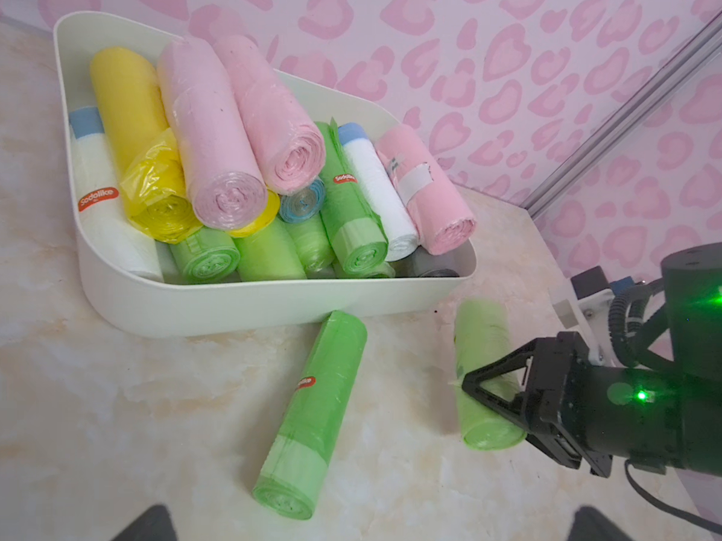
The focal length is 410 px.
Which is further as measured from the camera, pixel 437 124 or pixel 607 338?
pixel 437 124

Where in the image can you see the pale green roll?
(483,339)

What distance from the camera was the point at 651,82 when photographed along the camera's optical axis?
688mm

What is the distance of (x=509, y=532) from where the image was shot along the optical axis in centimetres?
34.7

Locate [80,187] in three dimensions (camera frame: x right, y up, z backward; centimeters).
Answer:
(-19.4, 5.3, -28.9)

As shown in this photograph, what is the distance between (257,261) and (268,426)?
0.119m

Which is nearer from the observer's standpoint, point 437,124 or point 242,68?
point 242,68

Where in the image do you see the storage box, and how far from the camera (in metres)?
(243, 306), 0.281 metres

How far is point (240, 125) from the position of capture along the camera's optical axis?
0.284m

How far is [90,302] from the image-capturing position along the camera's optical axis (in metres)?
0.268

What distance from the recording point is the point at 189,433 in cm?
26.4

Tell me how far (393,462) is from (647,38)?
69.8 cm

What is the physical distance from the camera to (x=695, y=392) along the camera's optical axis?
20.2 cm

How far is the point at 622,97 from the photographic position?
70.5cm

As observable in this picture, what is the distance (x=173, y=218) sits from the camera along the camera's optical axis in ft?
0.965

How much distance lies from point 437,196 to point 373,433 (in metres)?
0.209

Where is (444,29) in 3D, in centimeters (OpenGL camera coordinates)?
(10.8, 28.7, -53.6)

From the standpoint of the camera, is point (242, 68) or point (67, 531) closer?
point (67, 531)

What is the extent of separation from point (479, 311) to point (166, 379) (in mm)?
262

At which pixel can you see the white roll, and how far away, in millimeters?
(105, 214), 277 millimeters
